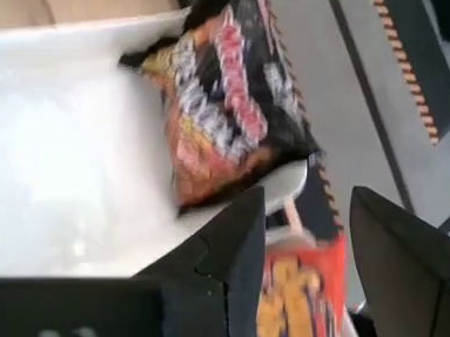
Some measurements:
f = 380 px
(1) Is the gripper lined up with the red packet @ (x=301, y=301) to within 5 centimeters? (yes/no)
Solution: No.
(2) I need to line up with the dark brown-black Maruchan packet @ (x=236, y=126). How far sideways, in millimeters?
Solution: 34 to the left
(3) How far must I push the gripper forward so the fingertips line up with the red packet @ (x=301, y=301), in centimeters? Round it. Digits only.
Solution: 8
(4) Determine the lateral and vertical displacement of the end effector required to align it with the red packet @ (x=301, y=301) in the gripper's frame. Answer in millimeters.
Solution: 4 to the right and 117 down
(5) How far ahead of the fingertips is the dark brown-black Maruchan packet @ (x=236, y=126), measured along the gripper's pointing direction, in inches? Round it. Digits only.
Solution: 5
